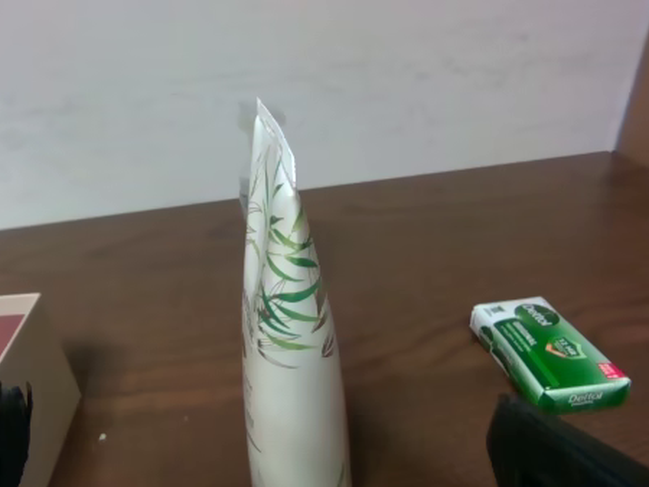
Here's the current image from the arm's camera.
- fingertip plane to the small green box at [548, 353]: 6.7 inches
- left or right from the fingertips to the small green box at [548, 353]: right
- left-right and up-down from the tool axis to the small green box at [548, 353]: right: 7.1 inches, down: 4.1 inches
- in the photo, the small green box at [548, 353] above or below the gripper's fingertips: above
